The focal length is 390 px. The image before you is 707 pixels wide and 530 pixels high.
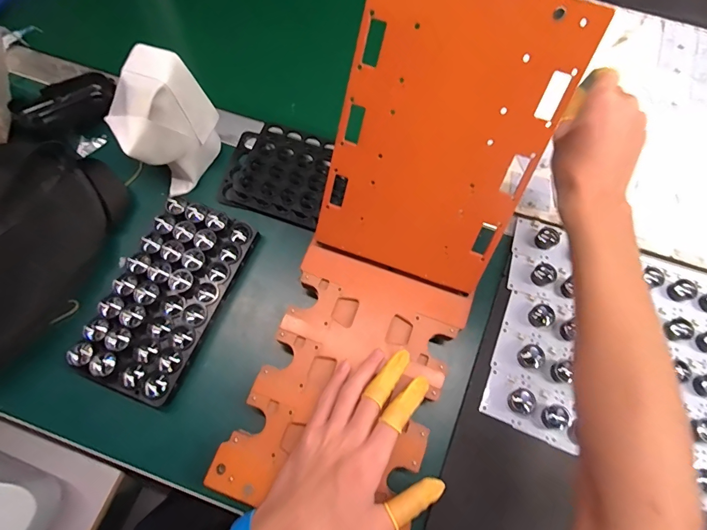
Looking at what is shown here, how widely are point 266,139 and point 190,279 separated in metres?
0.188

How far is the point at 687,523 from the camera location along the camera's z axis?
21.8 centimetres

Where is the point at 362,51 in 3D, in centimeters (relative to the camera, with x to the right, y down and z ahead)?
(0.7, -16.2, 29.6)

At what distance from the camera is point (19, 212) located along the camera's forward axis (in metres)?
0.388

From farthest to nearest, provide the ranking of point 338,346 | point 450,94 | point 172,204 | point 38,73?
point 38,73, point 172,204, point 338,346, point 450,94

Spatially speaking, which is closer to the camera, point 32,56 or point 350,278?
point 350,278

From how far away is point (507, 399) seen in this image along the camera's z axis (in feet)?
1.237

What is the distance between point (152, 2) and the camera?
0.729 metres

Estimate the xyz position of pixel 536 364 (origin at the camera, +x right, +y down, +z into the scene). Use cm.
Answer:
(17.7, 9.6, 37.7)

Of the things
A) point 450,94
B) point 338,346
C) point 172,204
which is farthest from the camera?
point 172,204

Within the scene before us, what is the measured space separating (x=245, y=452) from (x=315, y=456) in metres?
0.066

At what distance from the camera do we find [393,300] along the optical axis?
0.378 m

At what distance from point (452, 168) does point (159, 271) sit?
0.288 metres

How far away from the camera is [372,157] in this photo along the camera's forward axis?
330mm

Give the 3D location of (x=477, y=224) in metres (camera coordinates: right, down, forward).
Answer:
(0.107, -0.035, 0.337)

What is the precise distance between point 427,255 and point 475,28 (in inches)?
7.12

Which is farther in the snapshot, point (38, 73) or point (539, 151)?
point (38, 73)

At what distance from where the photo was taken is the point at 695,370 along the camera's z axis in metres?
0.386

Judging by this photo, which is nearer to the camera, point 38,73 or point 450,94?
point 450,94

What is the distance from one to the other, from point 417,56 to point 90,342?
368 millimetres

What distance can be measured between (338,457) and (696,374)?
35.8 centimetres

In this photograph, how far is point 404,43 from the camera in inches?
11.30

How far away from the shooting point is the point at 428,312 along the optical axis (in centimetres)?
37.5
